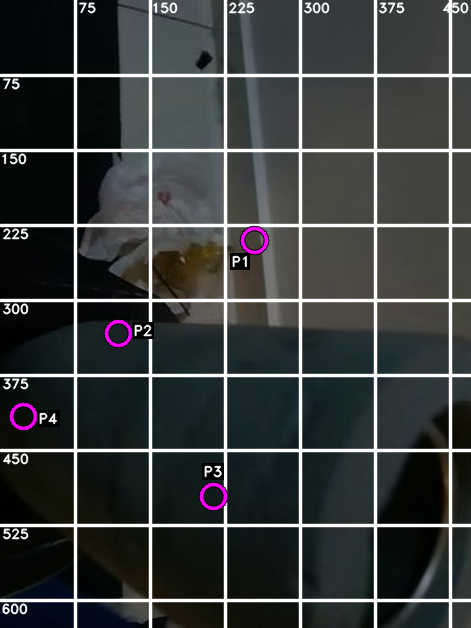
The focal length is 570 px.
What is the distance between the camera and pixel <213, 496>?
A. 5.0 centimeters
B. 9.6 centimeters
A.
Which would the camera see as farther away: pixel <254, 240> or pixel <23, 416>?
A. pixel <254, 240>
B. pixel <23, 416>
A.
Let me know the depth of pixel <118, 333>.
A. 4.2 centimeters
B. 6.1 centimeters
B.
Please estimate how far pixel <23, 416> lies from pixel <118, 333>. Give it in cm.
1.4 centimeters
